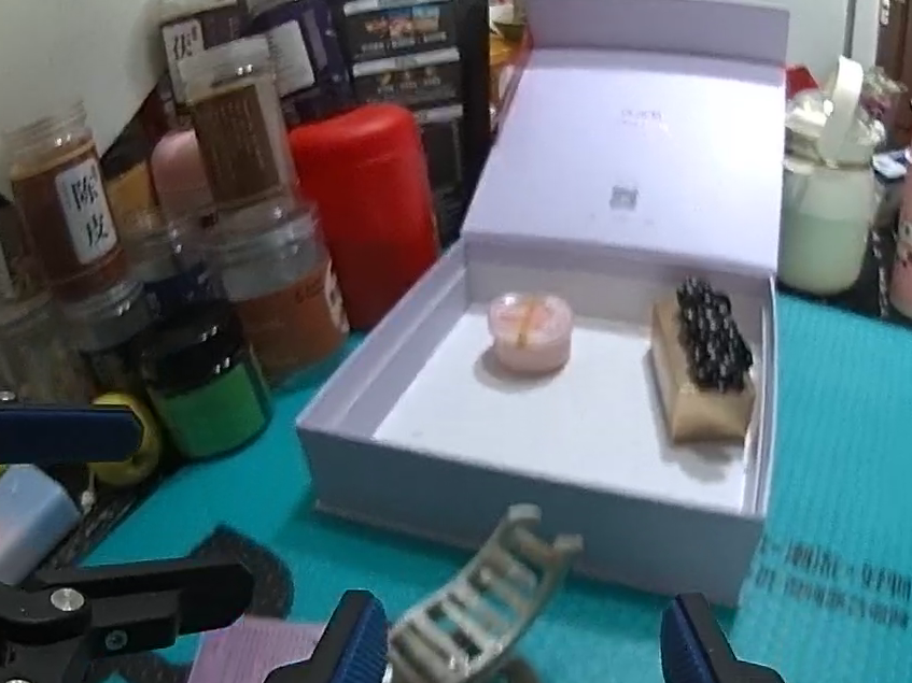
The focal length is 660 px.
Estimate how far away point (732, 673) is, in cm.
9.2
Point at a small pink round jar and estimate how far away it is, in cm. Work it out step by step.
Location: (528, 325)
Edge pixels: (491, 334), (571, 334)
Size in the image = 571 - 491 = 80 px
Physical size ≈ 4.9 cm
Distance from the camera = focal length × physical size / size in the image = 660 × 4.9 / 80 = 40.4 cm
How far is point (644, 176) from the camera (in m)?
0.448
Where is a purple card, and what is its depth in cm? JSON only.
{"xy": [235, 660], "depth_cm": 25.3}
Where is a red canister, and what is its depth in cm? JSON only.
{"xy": [361, 165], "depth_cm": 40.3}
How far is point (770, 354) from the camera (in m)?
0.350
